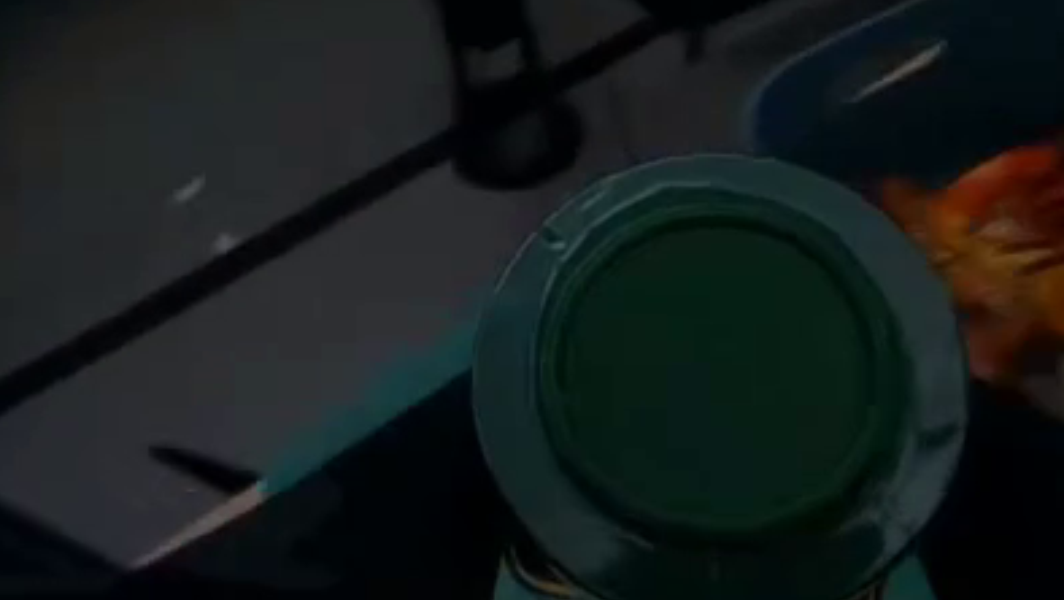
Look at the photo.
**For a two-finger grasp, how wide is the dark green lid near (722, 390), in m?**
Around 0.03 m across.

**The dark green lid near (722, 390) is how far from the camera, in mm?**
Roughly 78 mm.

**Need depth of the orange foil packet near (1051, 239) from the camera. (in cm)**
Its depth is about 26 cm.

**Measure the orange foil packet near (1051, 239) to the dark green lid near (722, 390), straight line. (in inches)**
Around 9 in, point to point.

